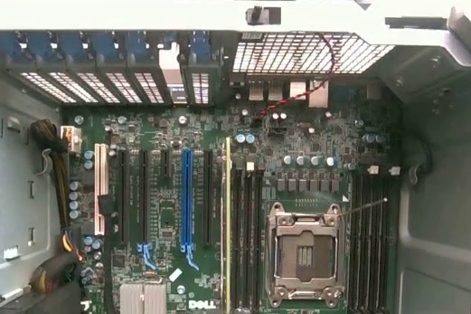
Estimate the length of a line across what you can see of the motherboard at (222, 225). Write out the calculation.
True size ≈ 30.7 cm
Edges: (82, 230), (395, 221)
Size in the image = √((395 - 82)² + (230 - 221)²) = 313 px
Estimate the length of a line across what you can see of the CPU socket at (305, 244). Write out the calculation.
True size ≈ 8.3 cm
Edges: (305, 214), (305, 299)
Size in the image = 299 - 214 = 85 px
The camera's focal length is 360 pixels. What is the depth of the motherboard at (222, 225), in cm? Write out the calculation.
Distance = focal length · true size / size in the image = 360 · 30.7 / 313 = 35.3 cm
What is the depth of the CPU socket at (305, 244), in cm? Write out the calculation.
Distance = focal length · true size / size in the image = 360 · 8.3 / 85 = 35.2 cm
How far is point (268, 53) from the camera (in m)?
0.265
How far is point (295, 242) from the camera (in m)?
0.346
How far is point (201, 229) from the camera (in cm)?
34.8
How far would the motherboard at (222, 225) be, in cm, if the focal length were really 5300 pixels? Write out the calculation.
Distance = focal length · true size / size in the image = 5300 · 30.7 / 313 = 519.8 cm
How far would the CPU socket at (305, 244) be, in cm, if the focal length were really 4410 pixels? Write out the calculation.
Distance = focal length · true size / size in the image = 4410 · 8.3 / 85 = 430.6 cm
